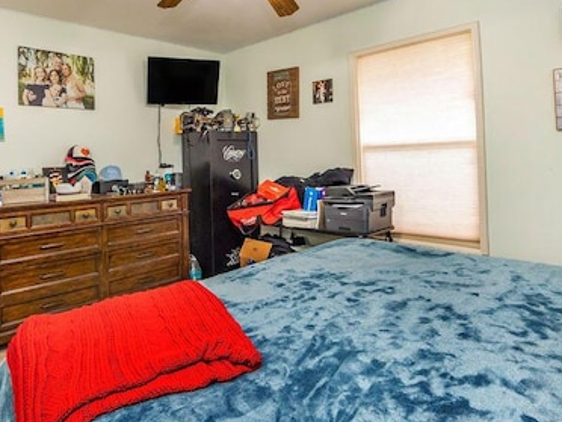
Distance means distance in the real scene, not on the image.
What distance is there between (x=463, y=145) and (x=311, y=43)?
1.58m

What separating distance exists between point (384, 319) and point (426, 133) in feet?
7.48

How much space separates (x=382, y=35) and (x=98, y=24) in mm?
2356

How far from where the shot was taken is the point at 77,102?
3.28m

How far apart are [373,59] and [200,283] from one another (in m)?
2.69

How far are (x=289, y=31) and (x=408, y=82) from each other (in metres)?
1.26

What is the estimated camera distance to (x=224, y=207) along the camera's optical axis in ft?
13.0

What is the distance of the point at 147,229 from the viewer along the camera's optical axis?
128 inches

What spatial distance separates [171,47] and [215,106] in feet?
2.51

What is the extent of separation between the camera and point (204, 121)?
3936 millimetres

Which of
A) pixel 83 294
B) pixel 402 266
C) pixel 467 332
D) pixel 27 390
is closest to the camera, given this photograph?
pixel 27 390

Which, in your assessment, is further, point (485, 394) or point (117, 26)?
point (117, 26)

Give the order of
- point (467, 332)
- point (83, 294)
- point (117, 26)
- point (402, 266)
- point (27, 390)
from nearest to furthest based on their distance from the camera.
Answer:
1. point (27, 390)
2. point (467, 332)
3. point (402, 266)
4. point (83, 294)
5. point (117, 26)

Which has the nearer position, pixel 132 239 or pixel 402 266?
pixel 402 266

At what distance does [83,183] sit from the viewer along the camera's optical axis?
304 cm

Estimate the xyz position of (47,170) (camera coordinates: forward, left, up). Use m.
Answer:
(3.07, 1.90, 0.33)

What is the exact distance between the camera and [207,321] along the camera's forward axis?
110 cm

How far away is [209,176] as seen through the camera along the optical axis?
3843mm

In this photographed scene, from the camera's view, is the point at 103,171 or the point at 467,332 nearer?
the point at 467,332

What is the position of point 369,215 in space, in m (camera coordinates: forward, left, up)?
(3.05, -0.60, -0.03)

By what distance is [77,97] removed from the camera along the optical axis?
10.7 feet

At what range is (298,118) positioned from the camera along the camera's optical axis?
12.8ft

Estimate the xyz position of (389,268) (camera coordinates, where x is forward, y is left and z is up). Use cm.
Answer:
(190, -45, -25)
